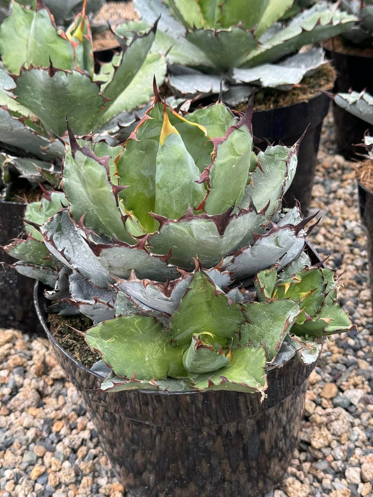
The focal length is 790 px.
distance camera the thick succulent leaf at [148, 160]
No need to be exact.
In this image, the depth of the thick succulent leaf at [148, 160] is roughly 68 centimetres.
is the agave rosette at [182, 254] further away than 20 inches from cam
yep
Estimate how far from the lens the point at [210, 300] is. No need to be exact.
The distance between the lens and the point at [210, 300] is 62 centimetres.
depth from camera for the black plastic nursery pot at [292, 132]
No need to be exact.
The camera is separated from the black plastic nursery pot at [292, 132] by 113 centimetres.
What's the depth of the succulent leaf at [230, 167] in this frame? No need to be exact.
From the viewpoint of this photo, the succulent leaf at [230, 167] is 63 centimetres away.
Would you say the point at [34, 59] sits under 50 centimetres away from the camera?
nope
